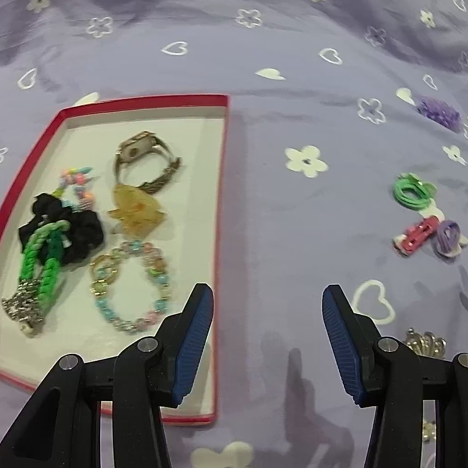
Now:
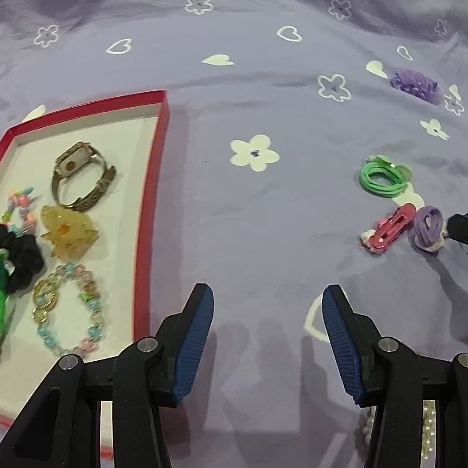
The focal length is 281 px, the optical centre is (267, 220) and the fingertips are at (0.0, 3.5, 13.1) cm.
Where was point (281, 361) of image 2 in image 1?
[317, 352]
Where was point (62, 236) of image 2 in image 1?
[135, 213]
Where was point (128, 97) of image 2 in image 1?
[191, 97]
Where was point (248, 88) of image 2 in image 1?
[298, 103]
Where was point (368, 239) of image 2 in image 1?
[400, 242]
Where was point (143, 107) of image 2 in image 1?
[205, 108]
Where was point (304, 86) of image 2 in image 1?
[346, 106]
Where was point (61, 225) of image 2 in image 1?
[137, 202]
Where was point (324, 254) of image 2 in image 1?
[363, 252]
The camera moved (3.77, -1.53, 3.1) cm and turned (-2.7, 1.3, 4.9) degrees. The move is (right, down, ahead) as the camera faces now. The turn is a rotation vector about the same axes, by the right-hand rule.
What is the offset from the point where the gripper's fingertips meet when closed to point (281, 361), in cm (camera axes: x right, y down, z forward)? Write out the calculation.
Same point in image 1: (317, 352)
Lens distortion: too large to triangulate
Depth ~ 15.0 cm
Right of the camera ~ 0.8 cm
Down from the camera ~ 8.3 cm
From the fingertips = (right, down, depth) - fingertips = (0.8, 8.3, 15.0) - (0.0, 3.5, 13.1) = (0.8, 4.8, 1.9) cm
Between the fingers? no
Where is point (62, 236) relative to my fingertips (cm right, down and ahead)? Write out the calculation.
Same point in image 1: (135, 213)
Lens distortion: too large to triangulate
Depth ~ 15.1 cm
Right of the camera ~ -13.7 cm
Down from the camera ~ 1.1 cm
From the fingertips = (right, down, depth) - fingertips = (-13.7, 1.1, 15.1) - (0.0, 3.5, 13.1) = (-13.7, -2.4, 2.0) cm
Between the fingers? no
